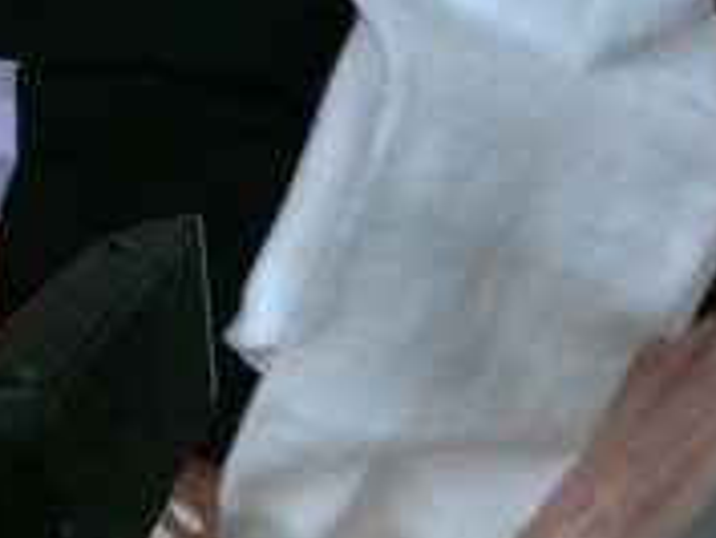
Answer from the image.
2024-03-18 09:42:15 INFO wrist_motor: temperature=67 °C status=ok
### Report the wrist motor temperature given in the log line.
67 °C

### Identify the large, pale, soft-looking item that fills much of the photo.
It is a piece of white fabric that looks like a sock.

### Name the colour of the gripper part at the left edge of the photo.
Black

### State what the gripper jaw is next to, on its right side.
The gripper jaw is next to a piece of white cloth.

### Calculate the distance from the white sock at pixel <503, 232> to the surface at <42, 107>. Answer in cm.
10.7 cm

### What's the camera's distance to the surface at <564, 175>? Answer in cm.
16.9 cm

### How far away does the white sock at pixel <503, 232> sit from the point where this was shot? Answer in cm.
16.9 cm

